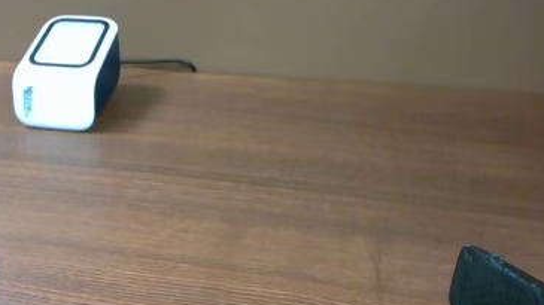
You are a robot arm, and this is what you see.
To bring the tool in line with the white barcode scanner, nudge it left.
The axial distance from the jaws to the white barcode scanner is thirty-eight centimetres.
